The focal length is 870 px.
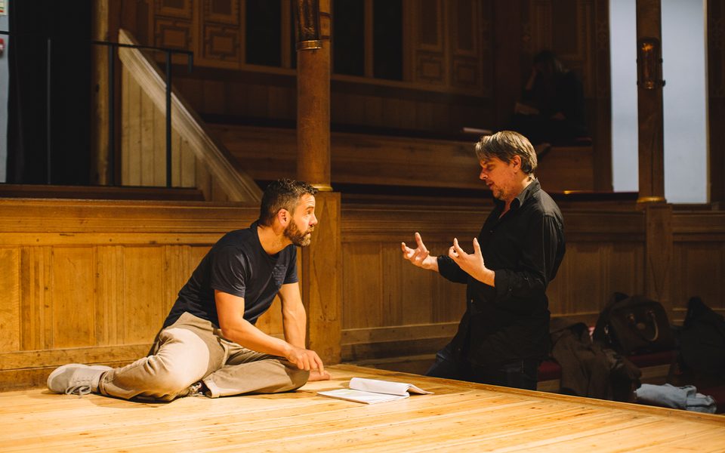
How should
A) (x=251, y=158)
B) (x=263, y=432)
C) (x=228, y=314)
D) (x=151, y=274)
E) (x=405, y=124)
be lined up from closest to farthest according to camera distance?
(x=263, y=432) → (x=228, y=314) → (x=151, y=274) → (x=251, y=158) → (x=405, y=124)

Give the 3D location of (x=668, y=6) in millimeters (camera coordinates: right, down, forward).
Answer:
(3194, -2296, 9086)

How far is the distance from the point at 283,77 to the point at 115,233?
3761mm

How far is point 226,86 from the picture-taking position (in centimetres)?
758

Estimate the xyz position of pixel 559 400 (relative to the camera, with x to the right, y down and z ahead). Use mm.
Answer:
(789, 698, 3494)

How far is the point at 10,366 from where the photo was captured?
13.5 feet

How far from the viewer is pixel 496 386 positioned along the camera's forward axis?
11.8 ft

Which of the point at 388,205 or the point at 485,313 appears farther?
the point at 388,205

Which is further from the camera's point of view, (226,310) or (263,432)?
(226,310)

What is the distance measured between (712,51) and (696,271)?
3122mm

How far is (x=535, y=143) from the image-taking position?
811 centimetres

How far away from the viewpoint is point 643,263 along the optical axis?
20.8 feet

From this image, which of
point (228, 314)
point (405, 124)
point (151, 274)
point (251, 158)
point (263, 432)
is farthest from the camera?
point (405, 124)

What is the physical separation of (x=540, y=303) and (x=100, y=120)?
479 cm

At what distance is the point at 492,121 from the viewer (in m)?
8.98

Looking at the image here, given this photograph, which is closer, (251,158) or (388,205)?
(388,205)

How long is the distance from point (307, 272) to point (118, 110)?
2.99 m

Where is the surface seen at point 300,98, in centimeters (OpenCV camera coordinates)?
(-36, -73, 498)

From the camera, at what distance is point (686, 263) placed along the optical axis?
21.3 feet

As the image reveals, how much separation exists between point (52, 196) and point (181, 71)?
2.37 metres

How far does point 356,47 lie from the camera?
8.35 meters

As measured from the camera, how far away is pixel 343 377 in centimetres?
436

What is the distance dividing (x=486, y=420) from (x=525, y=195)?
2.88 ft
